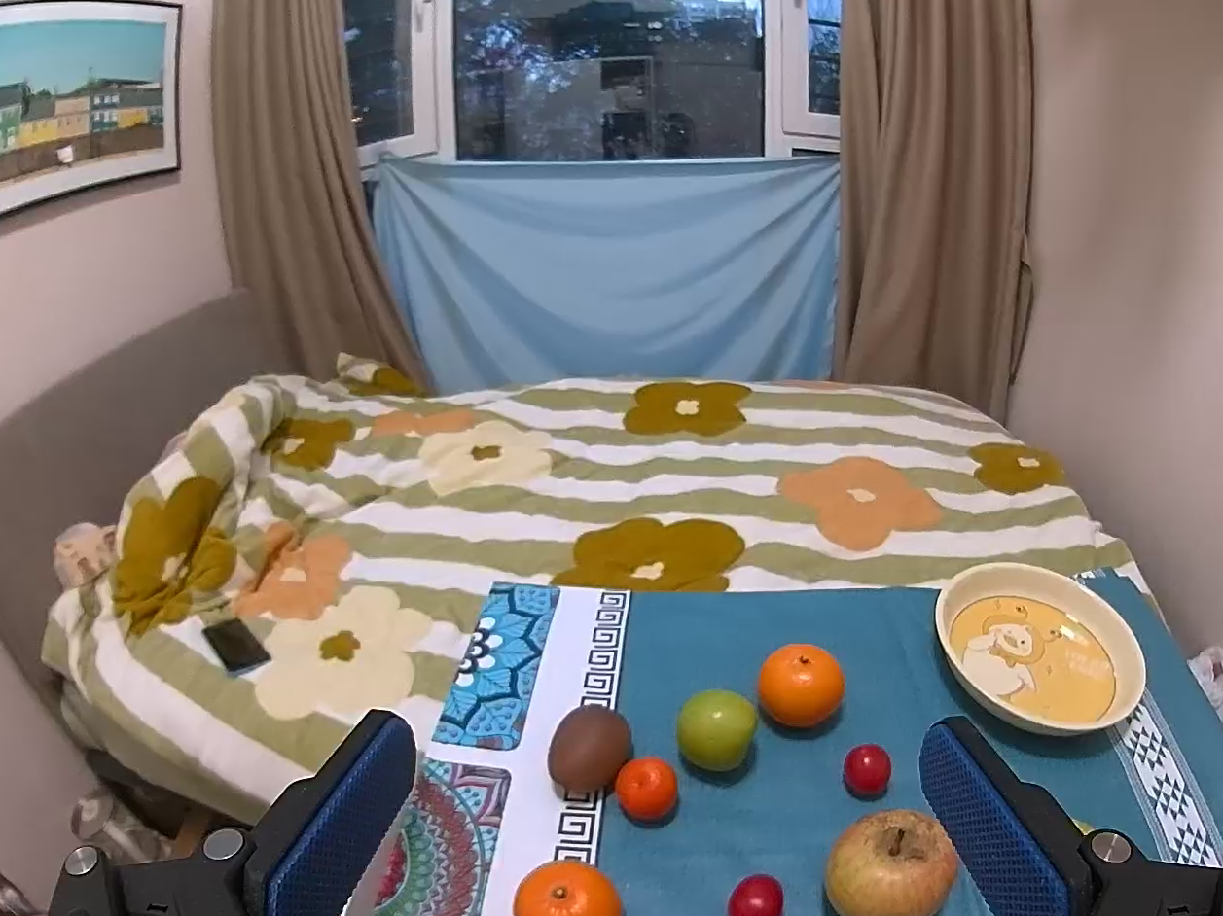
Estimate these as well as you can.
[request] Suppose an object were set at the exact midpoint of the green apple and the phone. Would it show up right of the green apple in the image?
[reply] no
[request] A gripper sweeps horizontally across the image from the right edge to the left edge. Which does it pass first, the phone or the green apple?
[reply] the green apple
